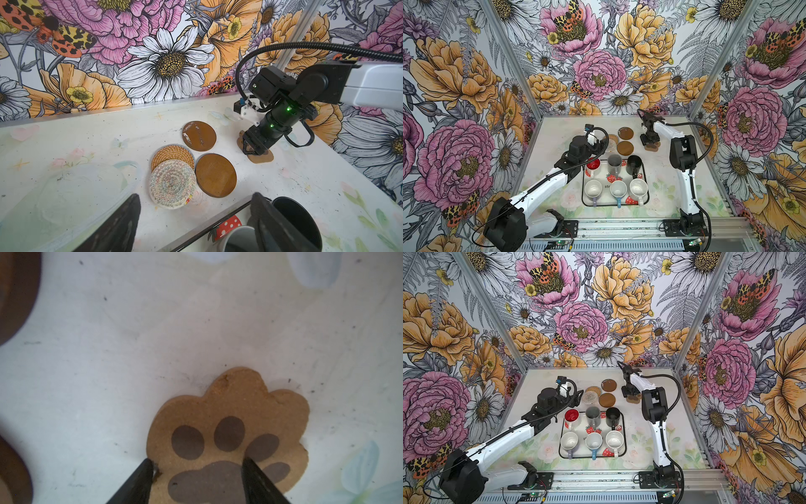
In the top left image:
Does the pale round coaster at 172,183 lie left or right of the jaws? Hmm, left.
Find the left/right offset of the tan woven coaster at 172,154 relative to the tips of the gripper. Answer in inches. Just about 2.4 in left.
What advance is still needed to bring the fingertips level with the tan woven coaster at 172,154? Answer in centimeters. Roughly 24.1 cm ahead of the tips.
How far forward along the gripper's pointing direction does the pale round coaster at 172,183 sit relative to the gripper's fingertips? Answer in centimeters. Roughly 17.1 cm.
